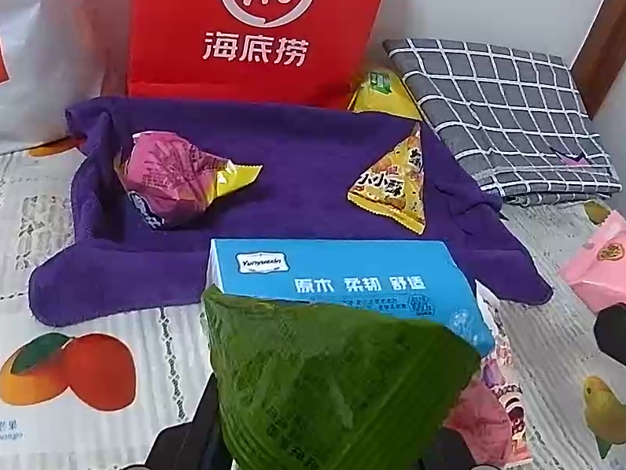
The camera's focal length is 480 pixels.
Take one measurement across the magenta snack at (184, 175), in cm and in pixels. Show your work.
Actual span ≈ 5.9 cm
Endpoints: (165, 226), (196, 146)
Span in pixels = √((196 - 165)² + (226 - 146)²) = 86 px
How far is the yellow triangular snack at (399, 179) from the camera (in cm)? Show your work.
Actual span ≈ 7.8 cm
Endpoints: (383, 217), (419, 137)
Span in pixels = √((419 - 383)² + (217 - 137)²) = 88 px
Depth = focal length · actual span / span in pixels = 480 · 7.8 / 88 = 42.5 cm
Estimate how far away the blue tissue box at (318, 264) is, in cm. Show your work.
Actual span ≈ 15.8 cm
Endpoints: (216, 239), (477, 303)
Span in pixels = √((477 - 216)² + (303 - 239)²) = 269 px
Depth = focal length · actual span / span in pixels = 480 · 15.8 / 269 = 28.2 cm
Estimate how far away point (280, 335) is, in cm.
8.3
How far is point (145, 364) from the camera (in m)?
0.264
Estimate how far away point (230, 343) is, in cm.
9.4
